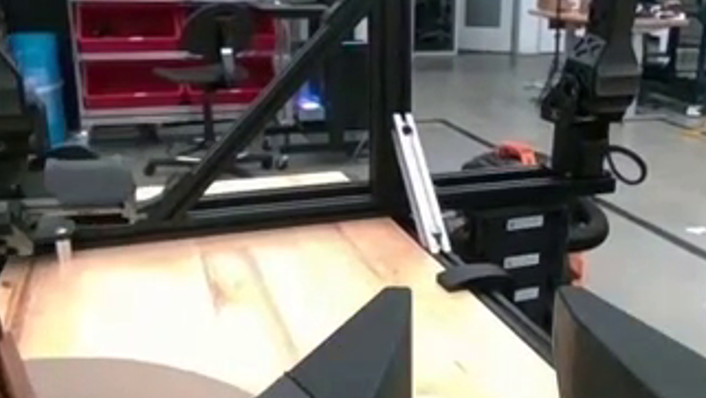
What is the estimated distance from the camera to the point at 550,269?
31.67 inches

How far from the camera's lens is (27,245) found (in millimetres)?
325

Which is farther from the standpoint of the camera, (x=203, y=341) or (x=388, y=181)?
(x=388, y=181)

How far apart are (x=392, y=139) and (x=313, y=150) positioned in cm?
308.9

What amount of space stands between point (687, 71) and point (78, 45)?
408.9cm

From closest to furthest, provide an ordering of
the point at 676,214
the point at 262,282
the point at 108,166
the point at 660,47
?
the point at 108,166 < the point at 262,282 < the point at 676,214 < the point at 660,47

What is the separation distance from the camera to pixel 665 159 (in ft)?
13.871

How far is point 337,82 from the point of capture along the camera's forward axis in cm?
376.0

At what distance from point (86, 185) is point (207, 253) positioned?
0.343 metres

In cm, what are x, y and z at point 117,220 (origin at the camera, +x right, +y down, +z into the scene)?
(-11.1, 1.0, 34.9)

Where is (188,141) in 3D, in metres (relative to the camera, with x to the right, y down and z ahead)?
(-0.843, -0.296, 3.780)

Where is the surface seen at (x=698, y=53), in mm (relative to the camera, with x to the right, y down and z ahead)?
(2534, -1068, 4995)

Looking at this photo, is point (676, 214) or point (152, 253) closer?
point (152, 253)

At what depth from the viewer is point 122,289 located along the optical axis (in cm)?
57.8

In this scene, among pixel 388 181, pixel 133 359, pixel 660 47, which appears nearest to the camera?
pixel 133 359

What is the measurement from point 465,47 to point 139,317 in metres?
5.090

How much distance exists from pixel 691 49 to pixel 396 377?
565.9cm

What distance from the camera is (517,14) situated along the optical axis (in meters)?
5.397

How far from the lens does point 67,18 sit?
3.782m

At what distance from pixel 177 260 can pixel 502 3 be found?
513.0 centimetres

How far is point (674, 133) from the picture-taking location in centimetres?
490.9

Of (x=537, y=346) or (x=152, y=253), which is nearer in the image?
(x=537, y=346)

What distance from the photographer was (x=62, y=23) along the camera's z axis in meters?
3.797
